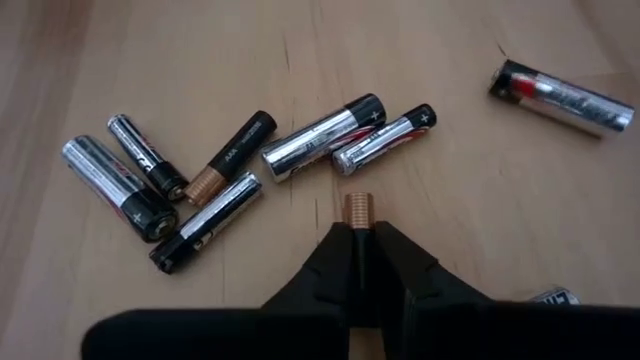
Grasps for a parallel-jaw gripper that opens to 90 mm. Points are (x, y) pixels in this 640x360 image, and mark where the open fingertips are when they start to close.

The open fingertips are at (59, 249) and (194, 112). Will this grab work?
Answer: Yes

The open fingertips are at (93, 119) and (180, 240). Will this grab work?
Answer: No

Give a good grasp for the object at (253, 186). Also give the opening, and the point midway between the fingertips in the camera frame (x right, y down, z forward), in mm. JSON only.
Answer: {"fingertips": [[76, 229], [281, 95]], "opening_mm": 90, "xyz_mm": [-51, -10, 124]}

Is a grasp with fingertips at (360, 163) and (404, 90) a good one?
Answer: No

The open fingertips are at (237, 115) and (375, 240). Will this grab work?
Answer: No

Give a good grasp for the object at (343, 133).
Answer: [[319, 102], [385, 188]]

